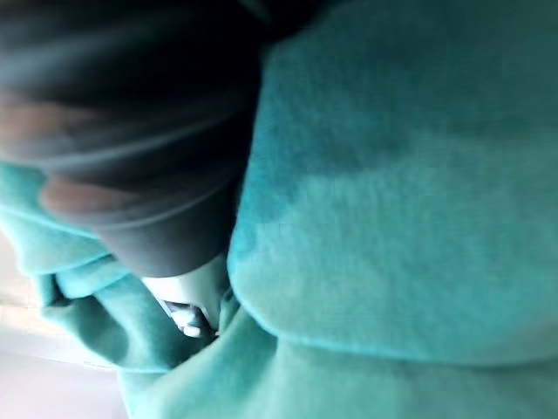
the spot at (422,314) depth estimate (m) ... 0.046
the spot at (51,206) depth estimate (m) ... 0.069
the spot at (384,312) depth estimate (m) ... 0.049
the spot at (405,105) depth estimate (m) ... 0.045
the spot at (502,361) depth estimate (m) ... 0.044
